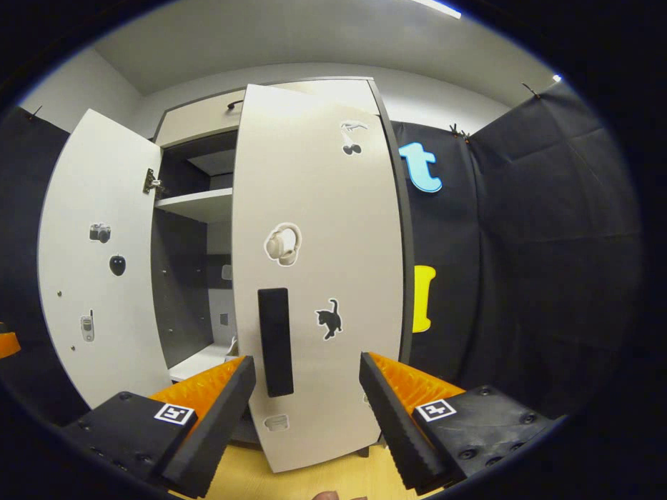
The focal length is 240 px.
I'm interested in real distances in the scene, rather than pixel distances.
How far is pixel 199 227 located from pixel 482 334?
4.119 ft

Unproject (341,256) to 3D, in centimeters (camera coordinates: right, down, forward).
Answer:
(1.1, 1.0, 30.8)

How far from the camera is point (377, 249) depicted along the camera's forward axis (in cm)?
34.0

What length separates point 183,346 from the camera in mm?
445

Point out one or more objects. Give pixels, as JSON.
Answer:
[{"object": "black handle", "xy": [276, 342]}]

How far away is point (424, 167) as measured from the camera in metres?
0.94

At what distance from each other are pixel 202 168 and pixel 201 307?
0.48 m

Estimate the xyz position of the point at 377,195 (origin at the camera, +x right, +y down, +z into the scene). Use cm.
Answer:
(7.2, -9.7, 34.9)

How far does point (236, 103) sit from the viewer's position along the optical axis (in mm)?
374

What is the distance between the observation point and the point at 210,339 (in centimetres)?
59.5

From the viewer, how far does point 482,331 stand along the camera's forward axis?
0.85m

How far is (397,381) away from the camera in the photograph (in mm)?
101

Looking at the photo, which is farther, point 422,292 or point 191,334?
point 422,292

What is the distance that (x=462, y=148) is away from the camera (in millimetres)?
989

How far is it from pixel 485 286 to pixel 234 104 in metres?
1.19

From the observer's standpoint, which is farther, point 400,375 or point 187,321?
point 187,321

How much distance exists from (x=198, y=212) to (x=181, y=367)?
45.2 cm
